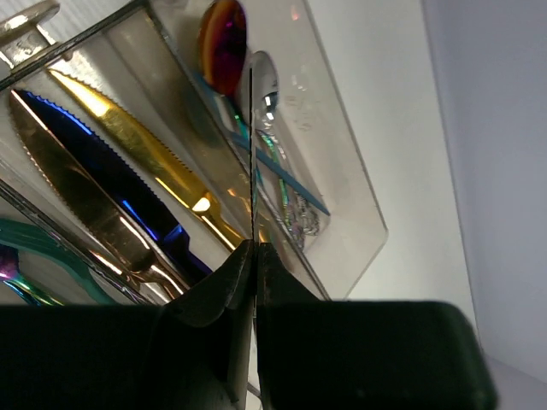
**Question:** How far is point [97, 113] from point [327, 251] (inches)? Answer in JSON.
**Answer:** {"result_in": 9}

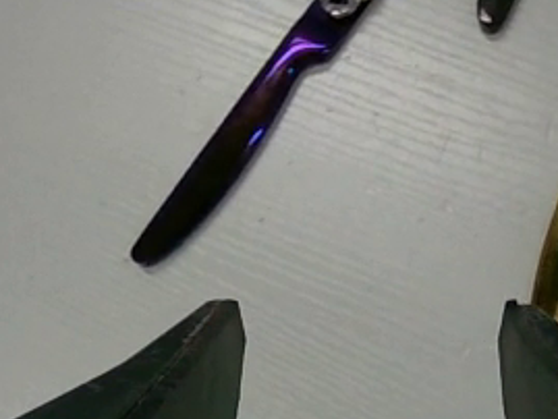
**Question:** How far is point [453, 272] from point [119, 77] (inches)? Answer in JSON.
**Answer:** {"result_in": 6}

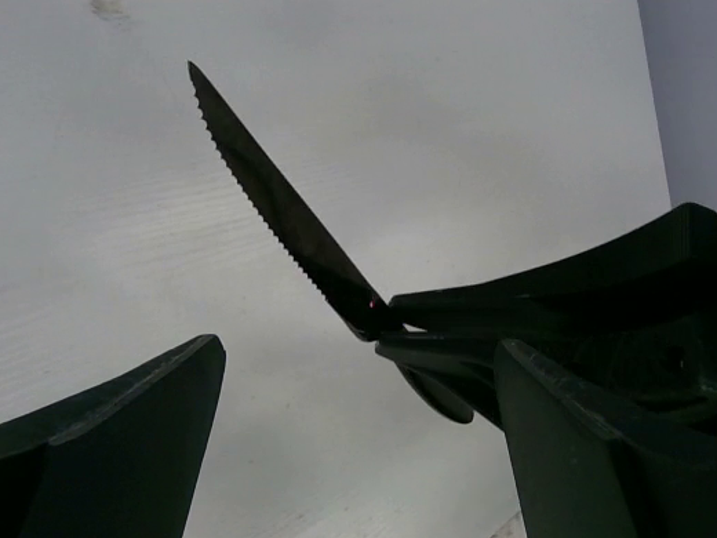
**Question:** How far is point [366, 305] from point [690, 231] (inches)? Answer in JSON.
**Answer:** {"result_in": 4}

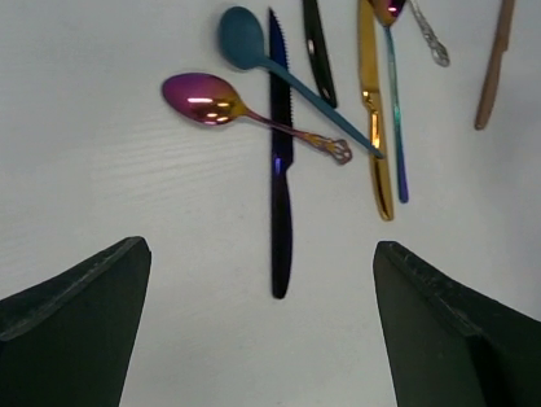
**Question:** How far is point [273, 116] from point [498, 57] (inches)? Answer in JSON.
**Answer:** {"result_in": 11}

